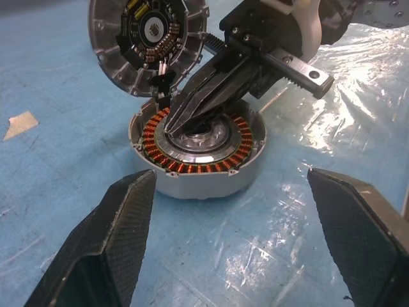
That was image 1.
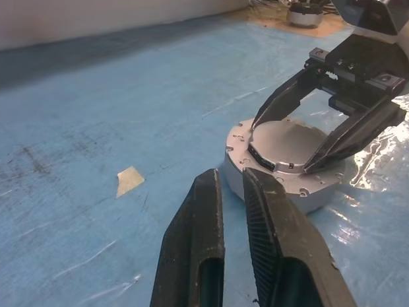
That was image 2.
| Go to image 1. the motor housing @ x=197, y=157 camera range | 6.2 inches |
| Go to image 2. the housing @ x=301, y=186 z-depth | 7.0 inches |
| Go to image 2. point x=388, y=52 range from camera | 7.2 inches |
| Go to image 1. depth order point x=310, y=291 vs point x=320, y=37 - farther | point x=320, y=37 |
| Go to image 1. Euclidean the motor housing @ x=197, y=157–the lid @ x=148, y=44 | 3.3 inches |
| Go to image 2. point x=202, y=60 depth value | 19.1 inches |
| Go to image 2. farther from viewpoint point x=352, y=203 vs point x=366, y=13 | point x=352, y=203 |
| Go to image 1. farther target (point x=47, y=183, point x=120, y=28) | point x=47, y=183 |
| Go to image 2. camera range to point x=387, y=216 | 7.8 inches |
